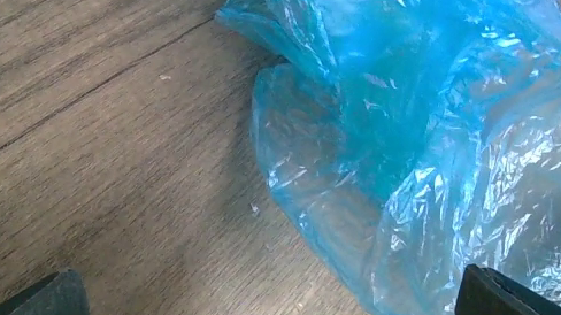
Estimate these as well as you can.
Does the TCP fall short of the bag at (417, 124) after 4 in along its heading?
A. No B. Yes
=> A. No
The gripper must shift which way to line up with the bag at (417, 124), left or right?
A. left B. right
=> B. right
